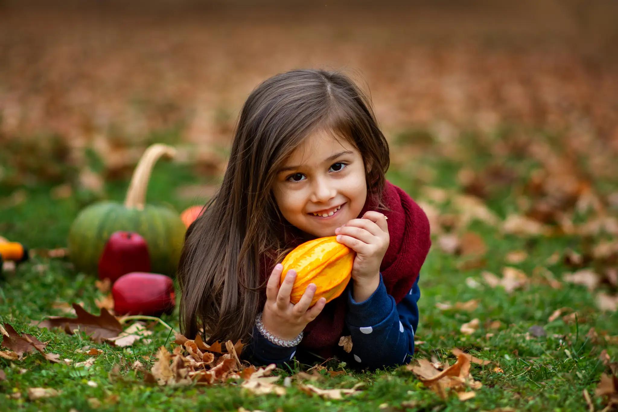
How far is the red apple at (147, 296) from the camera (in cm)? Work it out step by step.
Edge pixels: (111, 294), (175, 294)
Physical span ≈ 37.2 cm
Apparent span = 175 - 111 = 64 px
Focal length ≈ 610 px
Depth = focal length · physical span / apparent span = 610 · 37.2 / 64 = 354.6 cm
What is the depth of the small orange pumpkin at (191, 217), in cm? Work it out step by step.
Edge pixels: (202, 205), (184, 224)
Physical span ≈ 20.9 cm
Apparent span = √((202 - 184)² + (224 - 205)²) = 26 px
Depth = focal length · physical span / apparent span = 610 · 20.9 / 26 = 490.3 cm
